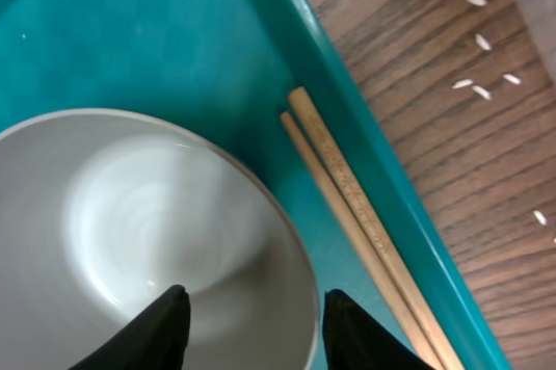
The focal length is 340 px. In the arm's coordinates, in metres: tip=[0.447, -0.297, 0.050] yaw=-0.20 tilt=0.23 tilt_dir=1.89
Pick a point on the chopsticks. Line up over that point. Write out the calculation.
Chopsticks: pixel (361, 220)
Going straight down, the gripper lands at: (269, 234)
Offset right in the image ≈ 0.036 m
Offset up in the image ≈ 0.010 m
Image right, in the arm's axes = (cos(yaw), sin(yaw)) = (cos(-0.20), sin(-0.20)) = (0.980, -0.199)
Image up, in the arm's axes = (-sin(yaw), cos(yaw)) = (0.199, 0.980)
Move = offset right × image right + offset up × image up = 0.036 × (0.980, -0.199) + 0.010 × (0.199, 0.980) = (0.037, 0.003) m
New position = tip + move = (0.447, -0.297) + (0.037, 0.003) = (0.484, -0.294) m
Distance to move = √(0.037² + 0.003²) = 0.037 m
Lined up to begin with (within 0.02 m)? 0.037 ≥ 0.02, so no
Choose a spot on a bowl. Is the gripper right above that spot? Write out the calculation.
Bowl: pixel (122, 235)
Going straight down, the gripper lands at: (269, 234)
Offset right in the image ≈ -0.061 m
Offset up in the image ≈ 0.000 m
Image right, in the arm's axes = (cos(yaw), sin(yaw)) = (cos(-0.20), sin(-0.20)) = (0.980, -0.199)
Image up, in the arm's axes = (-sin(yaw), cos(yaw)) = (0.199, 0.980)
Move = offset right × image right + offset up × image up = -0.061 × (0.980, -0.199) + 0.000 × (0.199, 0.980) = (-0.060, 0.012) m
New position = tip + move = (0.447, -0.297) + (-0.060, 0.012) = (0.387, -0.285) m
Distance to move = √((-0.060)² + 0.012²) = 0.061 m
Lined up (within 0.02 m)? 0.061 ≥ 0.02, so no
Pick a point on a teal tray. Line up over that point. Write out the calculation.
Teal tray: pixel (80, 48)
Going straight down, the gripper lands at: (269, 234)
Offset right in the image ≈ -0.074 m
Offset up in the image ≈ 0.074 m
Image right, in the arm's axes = (cos(yaw), sin(yaw)) = (cos(-0.20), sin(-0.20)) = (0.980, -0.199)
Image up, in the arm's axes = (-sin(yaw), cos(yaw)) = (0.199, 0.980)
Move = offset right × image right + offset up × image up = -0.074 × (0.980, -0.199) + 0.074 × (0.199, 0.980) = (-0.058, 0.087) m
New position = tip + move = (0.447, -0.297) + (-0.058, 0.087) = (0.389, -0.210) m
Distance to move = √((-0.058)² + 0.087²) = 0.105 m
Lined up to begin with (within 0.02 m)? 0.105 ≥ 0.02, so no
